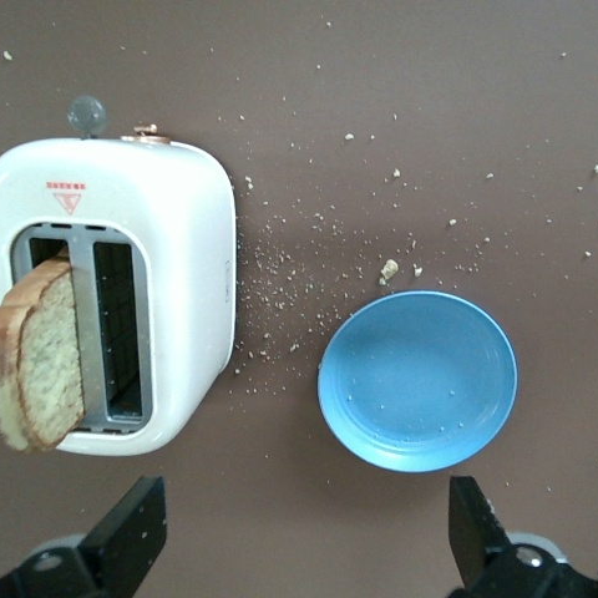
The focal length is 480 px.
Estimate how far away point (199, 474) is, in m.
0.544
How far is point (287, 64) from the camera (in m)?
0.422
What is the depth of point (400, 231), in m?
0.463
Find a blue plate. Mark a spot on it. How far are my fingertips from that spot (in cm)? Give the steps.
Where the fingertips would meet: pixel (309, 487), depth ≈ 16.4 cm
Blue plate: pixel (419, 374), depth ≈ 50.0 cm
Forward = object depth - fingertip depth = 50.0 - 16.4 = 33.6 cm
Right of the fingertips ≈ 9.3 cm
Down from the fingertips ≈ 1.0 cm
Total distance = sqrt(forward^2 + right^2 + down^2) = sqrt(33.6^2 + 9.3^2 + 1.0^2) = 34.9 cm
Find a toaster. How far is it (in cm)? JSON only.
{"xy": [140, 206], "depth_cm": 29.8}
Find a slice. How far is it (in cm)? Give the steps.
Location: (29, 335)
Opposite edges: (22, 278), (38, 450)
Apparent size = sqrt((38 - 22)^2 + (450 - 278)^2) = 173 px
True size ≈ 10.3 cm
Distance = focal length * true size / apparent size = 480 * 10.3 / 173 = 28.6 cm
